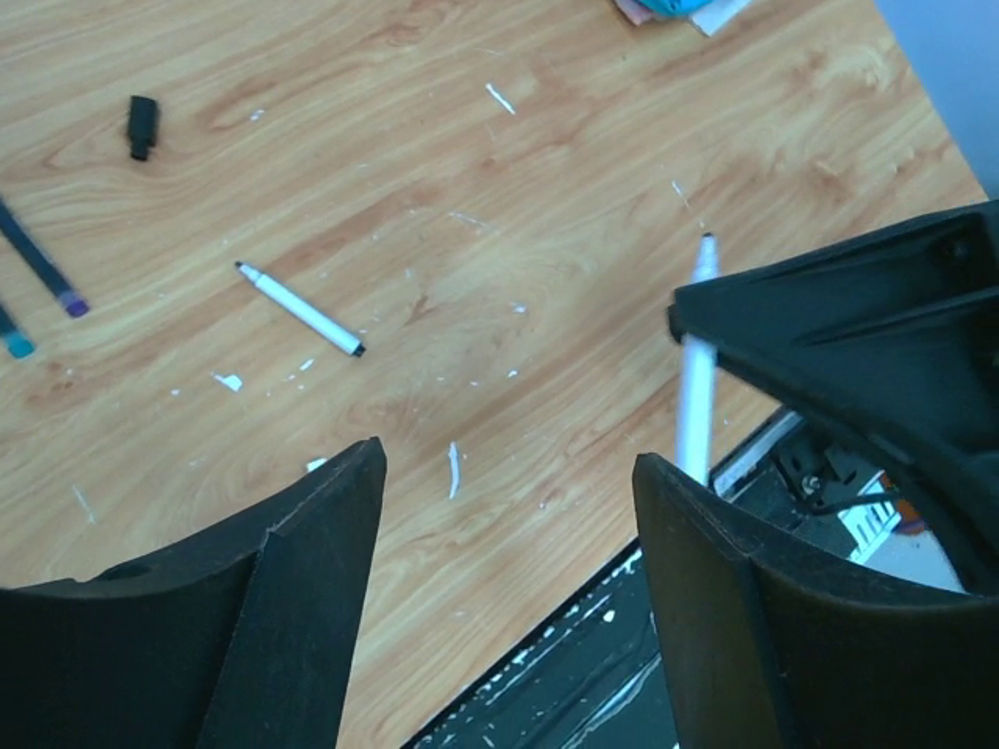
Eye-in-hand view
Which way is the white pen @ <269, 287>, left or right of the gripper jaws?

left

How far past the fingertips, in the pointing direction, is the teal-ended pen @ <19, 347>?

122 mm

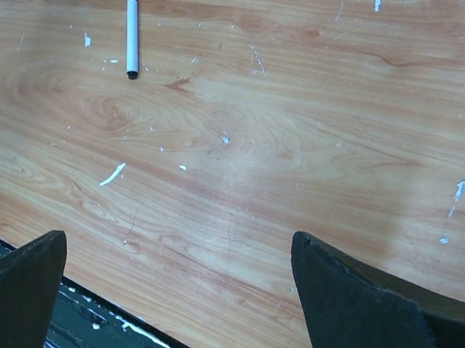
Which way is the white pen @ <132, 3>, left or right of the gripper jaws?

left

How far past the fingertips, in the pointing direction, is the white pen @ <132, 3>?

264 mm

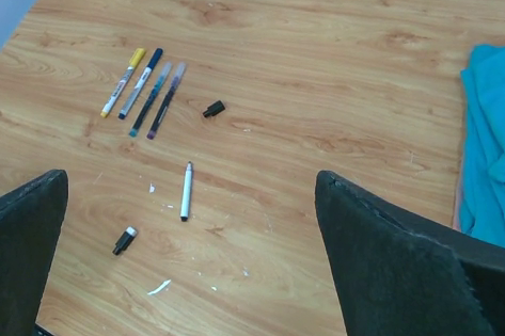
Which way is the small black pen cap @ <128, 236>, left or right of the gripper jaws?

left

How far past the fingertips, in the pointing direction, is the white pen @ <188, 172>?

247 mm

